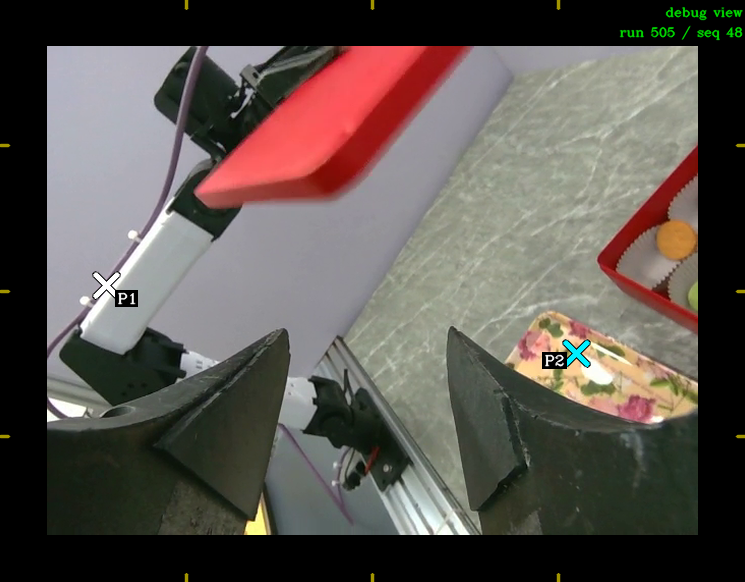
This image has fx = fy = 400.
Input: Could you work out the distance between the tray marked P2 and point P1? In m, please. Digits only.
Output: 0.544
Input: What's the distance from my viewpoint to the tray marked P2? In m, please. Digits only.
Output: 0.477
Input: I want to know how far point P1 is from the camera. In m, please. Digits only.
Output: 0.436
